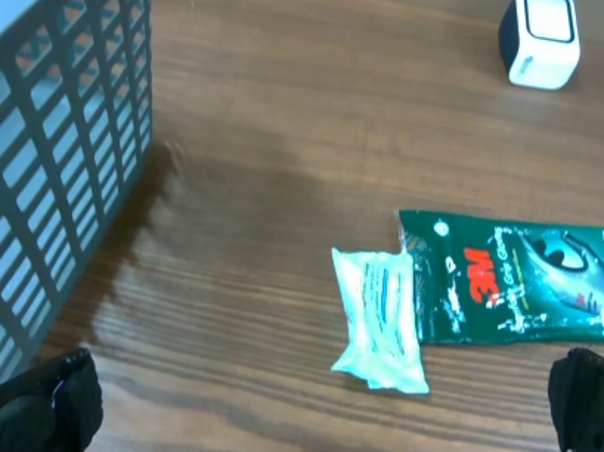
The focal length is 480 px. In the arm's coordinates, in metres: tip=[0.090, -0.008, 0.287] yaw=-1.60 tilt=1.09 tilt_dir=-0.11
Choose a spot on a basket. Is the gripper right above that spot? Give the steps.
Basket: at (3, 74)
Where the gripper would land: below the image
Gap right in the image ≈ -0.140 m
Gap up in the image ≈ 0.144 m
Image right, in the arm's axes = (cos(yaw), sin(yaw)) = (cos(-1.60), sin(-1.60)) = (-0.029, -1.000)
Image up, in the arm's axes = (-sin(yaw), cos(yaw)) = (1.000, -0.029)
Move = gap right × image right + gap up × image up = -0.140 × (-0.029, -1.000) + 0.144 × (1.000, -0.029) = (0.148, 0.136) m
New position = tip + move = (0.090, -0.008) + (0.148, 0.136) = (0.238, 0.128) m
Distance to move = √(0.148² + 0.136²) = 0.201 m
Lined up (within 0.02 m)? 0.201 ≥ 0.02, so no
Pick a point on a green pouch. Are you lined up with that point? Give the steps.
Green pouch: at (519, 281)
Where the gripper would land: below the image
Gap right in the image ≈ 0.233 m
Gap up in the image ≈ 0.183 m
Image right, in the arm's axes = (cos(yaw), sin(yaw)) = (cos(-1.60), sin(-1.60)) = (-0.029, -1.000)
Image up, in the arm's axes = (-sin(yaw), cos(yaw)) = (1.000, -0.029)
Move = gap right × image right + gap up × image up = 0.233 × (-0.029, -1.000) + 0.183 × (1.000, -0.029) = (0.176, -0.238) m
New position = tip + move = (0.090, -0.008) + (0.176, -0.238) = (0.266, -0.246) m
Distance to move = √(0.176² + (-0.238)²) = 0.296 m
Lined up (within 0.02 m)? 0.296 ≥ 0.02, so no
